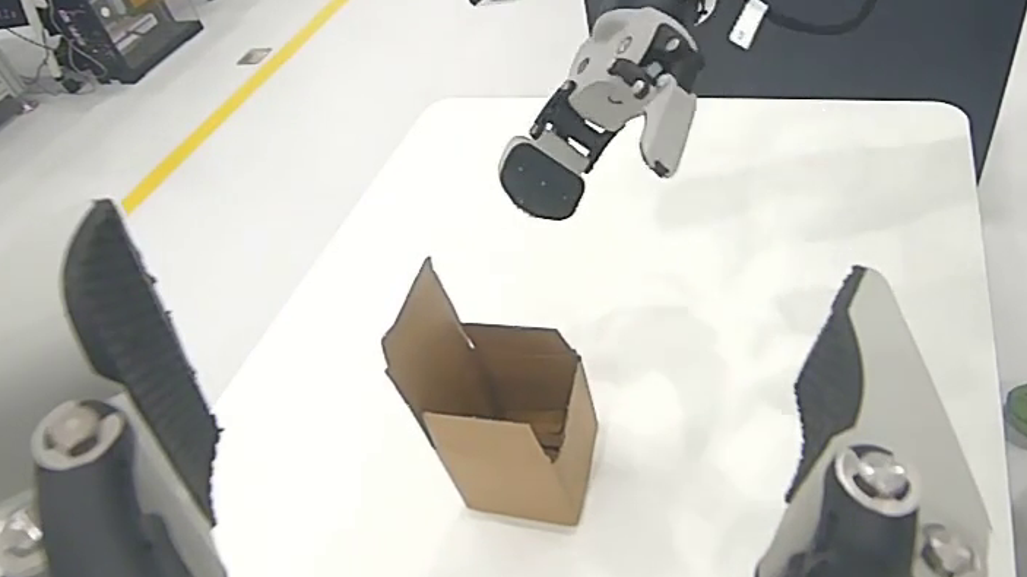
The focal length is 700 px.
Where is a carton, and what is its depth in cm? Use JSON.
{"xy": [497, 396], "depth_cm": 50.8}
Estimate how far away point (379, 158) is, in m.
2.067
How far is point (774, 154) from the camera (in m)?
0.682
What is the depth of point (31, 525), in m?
0.077
